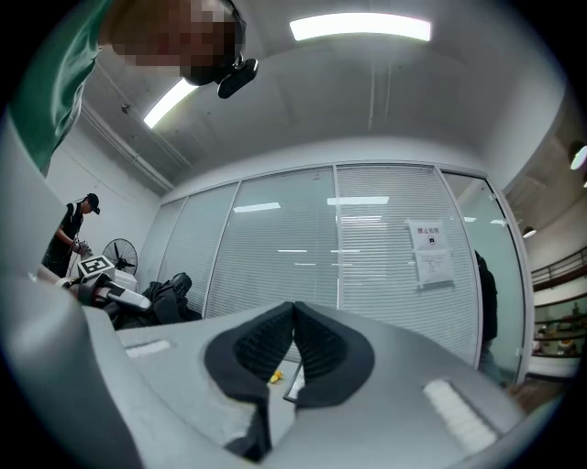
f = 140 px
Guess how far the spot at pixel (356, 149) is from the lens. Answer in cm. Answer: 134.3
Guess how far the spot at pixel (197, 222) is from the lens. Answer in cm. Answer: 151.9
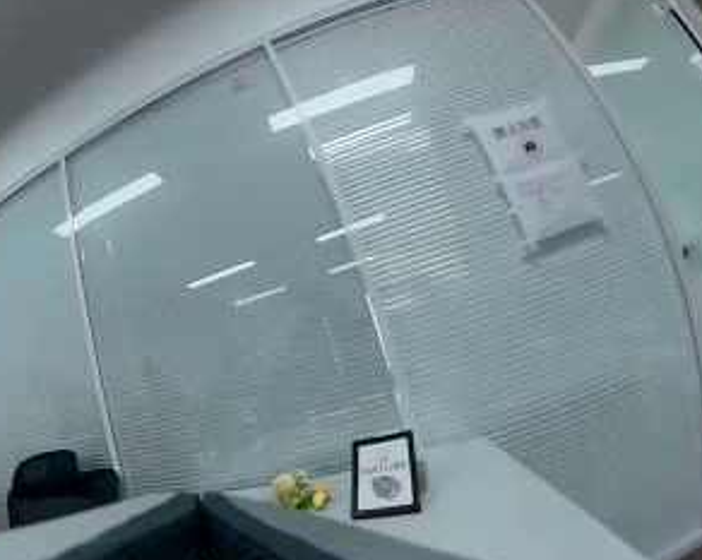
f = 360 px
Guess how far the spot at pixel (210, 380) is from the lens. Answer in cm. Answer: 117.7
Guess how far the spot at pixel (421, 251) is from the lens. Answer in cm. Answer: 126.5
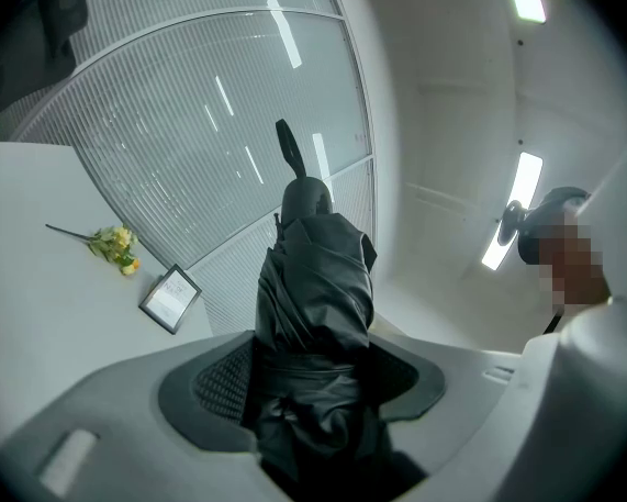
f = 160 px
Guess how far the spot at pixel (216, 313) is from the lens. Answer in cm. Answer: 98.1
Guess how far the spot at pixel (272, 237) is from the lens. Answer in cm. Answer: 103.7
